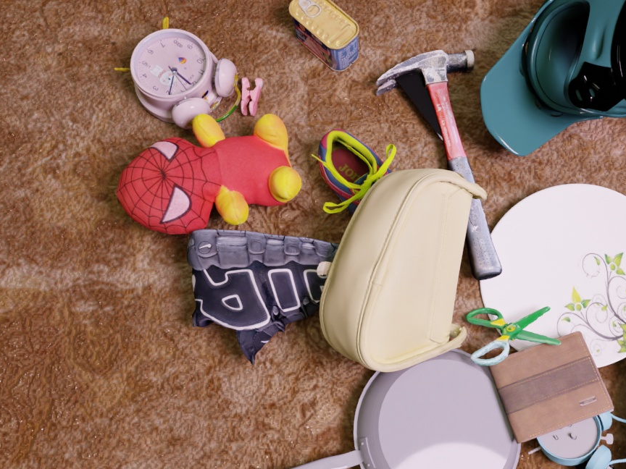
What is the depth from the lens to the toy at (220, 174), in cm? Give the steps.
Edges: (116, 194), (288, 140)
Actual size parallel to the image plane ≈ 22.2 cm
Size in pixels = √((288 − 116)² + (194 − 140)²) = 180 px
Focal length ≈ 660 px
Distance = focal length × actual size ÷ size in pixels = 660 × 22.2 ÷ 180 = 81.4 cm
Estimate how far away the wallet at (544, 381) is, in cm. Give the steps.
Edges: (502, 404), (598, 370)
Actual size parallel to the image plane ≈ 11.7 cm
Size in pixels = √((598 − 502)² + (404 − 370)²) = 102 px
Distance = focal length × actual size ÷ size in pixels = 660 × 11.7 ÷ 102 = 75.7 cm
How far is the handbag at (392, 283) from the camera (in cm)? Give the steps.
Edges: (400, 170), (400, 370)
Actual size parallel to the image plane ≈ 22.6 cm
Size in pixels = 370 − 170 = 200 px
Distance = focal length × actual size ÷ size in pixels = 660 × 22.6 ÷ 200 = 74.6 cm
